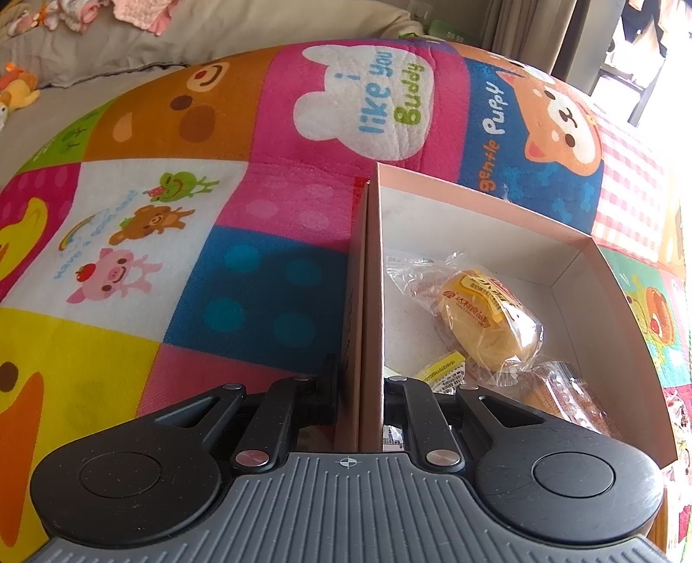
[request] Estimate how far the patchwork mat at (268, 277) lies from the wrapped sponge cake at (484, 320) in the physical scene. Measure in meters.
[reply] That's roughly 0.130 meters.
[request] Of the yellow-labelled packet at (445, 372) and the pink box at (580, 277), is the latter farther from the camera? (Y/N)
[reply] Y.
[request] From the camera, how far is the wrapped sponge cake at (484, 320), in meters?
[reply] Maybe 0.170 meters.
